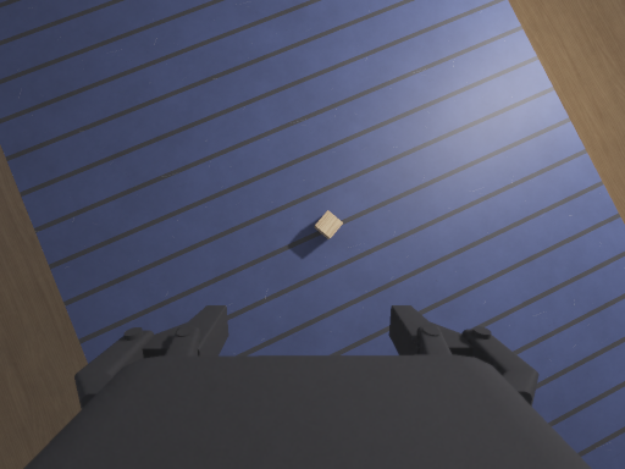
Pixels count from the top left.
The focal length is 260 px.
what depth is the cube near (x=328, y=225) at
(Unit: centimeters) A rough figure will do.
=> 32 cm
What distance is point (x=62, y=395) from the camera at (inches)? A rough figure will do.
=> 35 in
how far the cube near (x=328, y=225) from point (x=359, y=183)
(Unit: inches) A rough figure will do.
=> 3 in
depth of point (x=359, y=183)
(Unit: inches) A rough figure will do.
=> 14 in
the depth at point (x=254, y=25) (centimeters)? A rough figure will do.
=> 36 cm
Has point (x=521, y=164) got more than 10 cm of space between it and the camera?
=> yes
